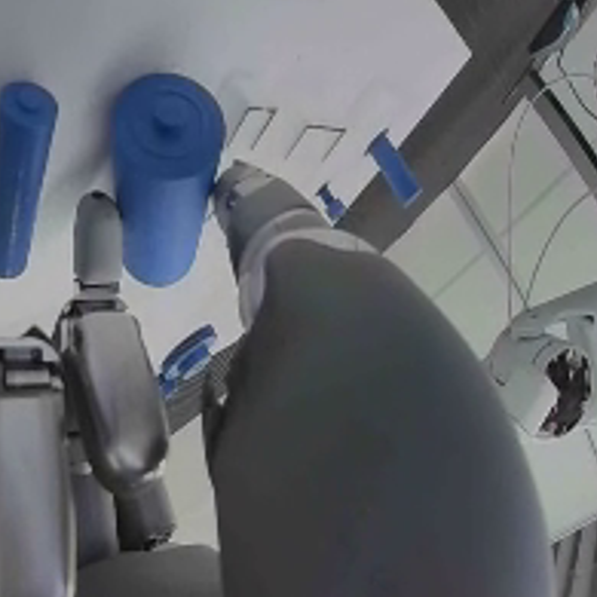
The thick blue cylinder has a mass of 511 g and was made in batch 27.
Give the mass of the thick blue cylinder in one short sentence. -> The thick blue cylinder has a mass of 511 g.
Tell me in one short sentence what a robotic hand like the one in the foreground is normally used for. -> It is normally used for grasping and handling objects.
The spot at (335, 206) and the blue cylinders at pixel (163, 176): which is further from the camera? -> the spot at (335, 206)
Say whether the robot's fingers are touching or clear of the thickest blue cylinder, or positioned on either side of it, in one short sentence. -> The robot's fingers are positioned on either side of the thickest blue cylinder.
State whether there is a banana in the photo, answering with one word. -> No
